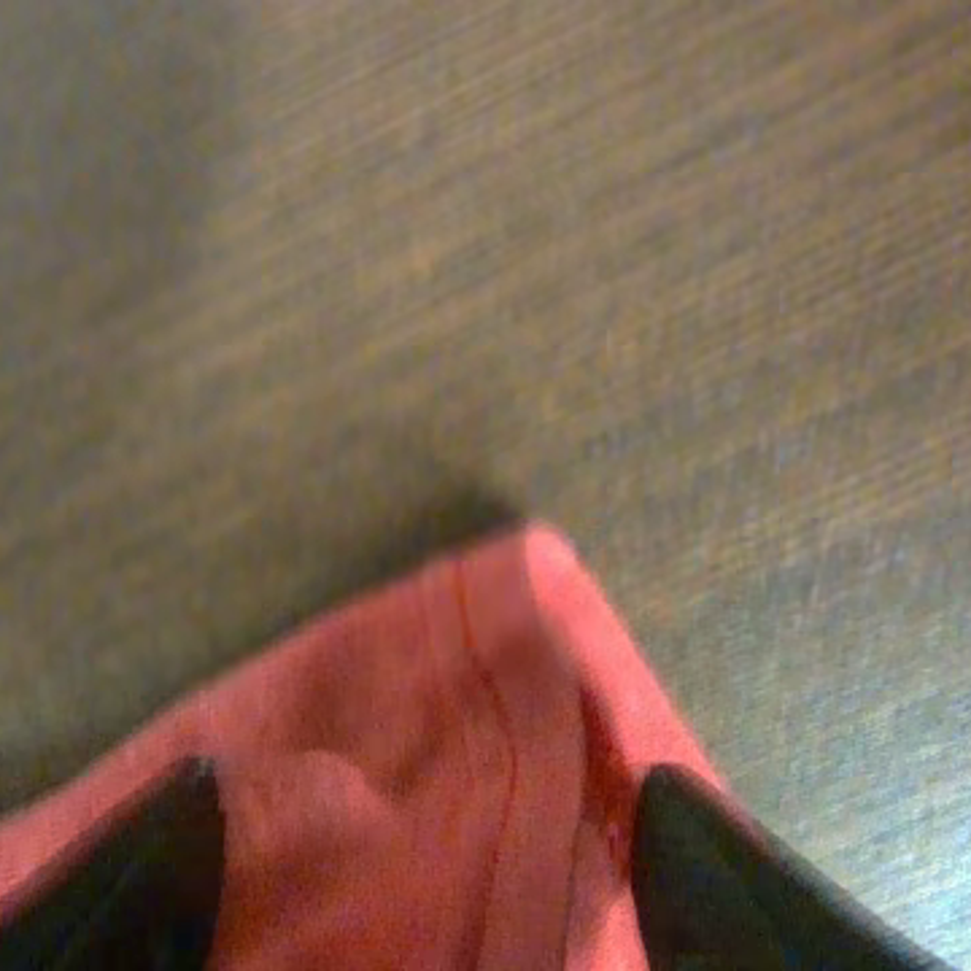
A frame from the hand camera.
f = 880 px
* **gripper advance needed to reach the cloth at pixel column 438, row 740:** 0.015 meters
